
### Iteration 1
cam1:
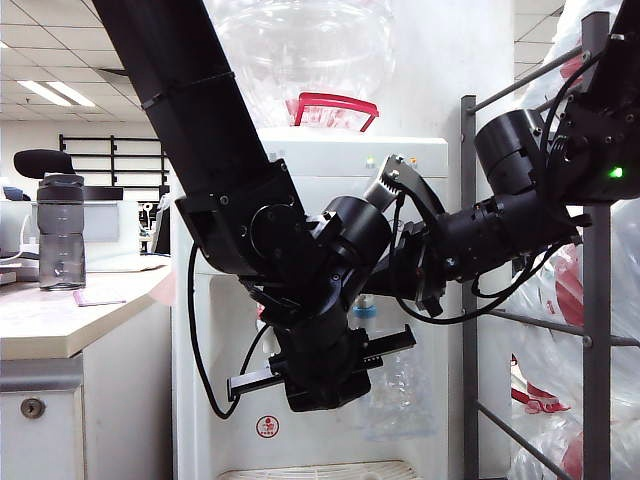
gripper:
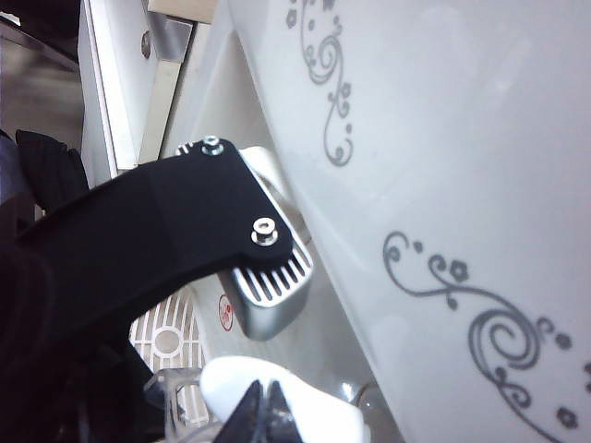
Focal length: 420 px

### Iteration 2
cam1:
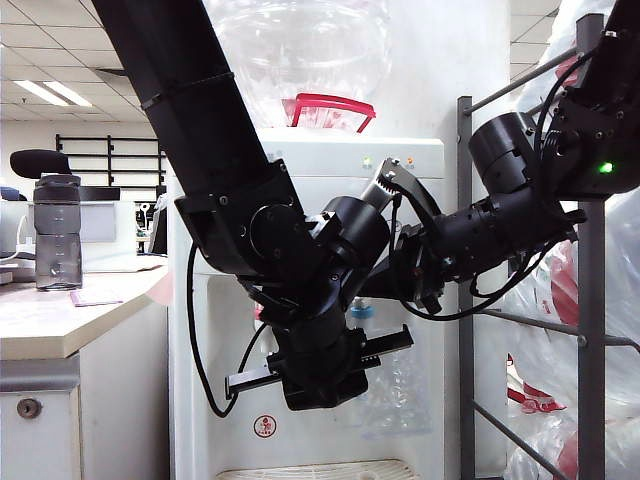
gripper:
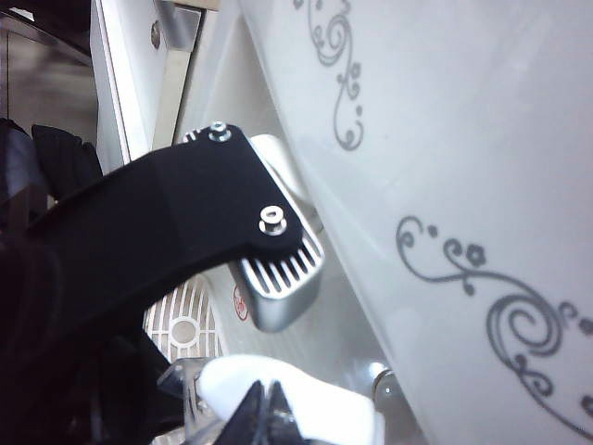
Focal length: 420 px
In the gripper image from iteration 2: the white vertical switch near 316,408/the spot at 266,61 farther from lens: spot at 266,61
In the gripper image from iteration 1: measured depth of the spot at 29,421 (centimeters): 11.2
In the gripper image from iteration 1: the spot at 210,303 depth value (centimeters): 32.7
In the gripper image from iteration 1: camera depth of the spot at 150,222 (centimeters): 11.6
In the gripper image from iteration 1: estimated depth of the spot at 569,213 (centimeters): 7.0
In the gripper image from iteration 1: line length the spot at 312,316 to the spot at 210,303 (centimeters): 14.2
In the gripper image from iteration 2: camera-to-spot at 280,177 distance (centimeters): 15.3
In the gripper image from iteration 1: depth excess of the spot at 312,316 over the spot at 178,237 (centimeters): 9.8
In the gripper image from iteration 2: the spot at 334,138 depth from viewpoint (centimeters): 12.2
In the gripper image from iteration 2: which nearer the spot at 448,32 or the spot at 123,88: spot at 448,32
